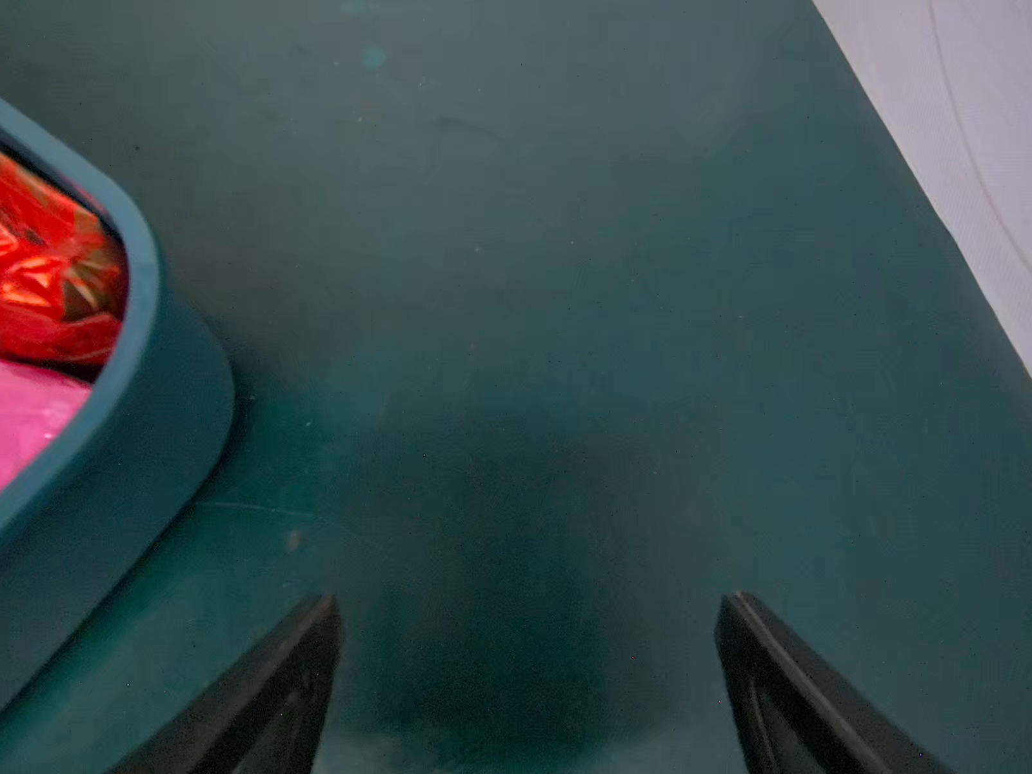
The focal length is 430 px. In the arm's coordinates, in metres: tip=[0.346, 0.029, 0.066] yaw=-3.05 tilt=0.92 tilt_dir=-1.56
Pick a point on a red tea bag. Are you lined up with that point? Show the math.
Red tea bag: pixel (0, 261)
Spot straight below the gripper: (492, 622)
Error right in the image ≈ -0.134 m
Error up in the image ≈ 0.077 m
Image right, in the arm's axes = (cos(yaw), sin(yaw)) = (cos(-3.05), sin(-3.05)) = (-0.996, -0.091)
Image up, in the arm's axes = (-sin(yaw), cos(yaw)) = (0.091, -0.996)
Move = error right * image right + error up * image up = -0.134 * (-0.996, -0.091) + 0.077 * (0.091, -0.996) = (0.140, -0.064) m
New position = tip + move = (0.346, 0.029) + (0.140, -0.064) = (0.486, -0.035) m
Length of the move = sqrt(0.140^2 + (-0.064)^2) = 0.154 m
Lined up (within 0.02 m)? 0.154 >= 0.02, so no
